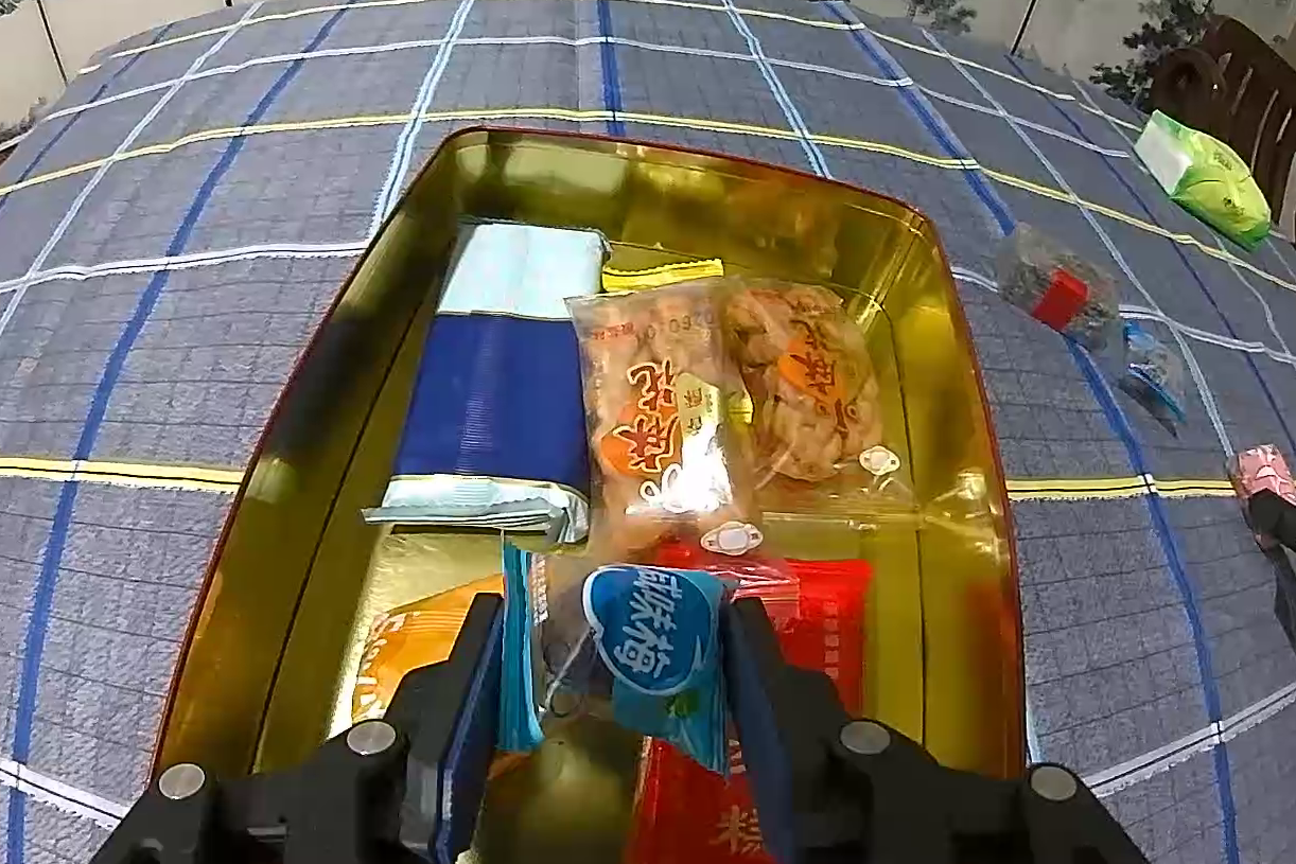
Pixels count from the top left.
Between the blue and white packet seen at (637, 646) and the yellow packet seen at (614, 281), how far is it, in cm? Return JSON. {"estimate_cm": 14}
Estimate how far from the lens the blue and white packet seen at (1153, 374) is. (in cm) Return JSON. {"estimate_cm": 23}
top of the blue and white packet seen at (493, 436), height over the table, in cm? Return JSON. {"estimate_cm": 2}
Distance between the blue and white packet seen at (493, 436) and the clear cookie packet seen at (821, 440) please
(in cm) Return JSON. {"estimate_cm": 9}
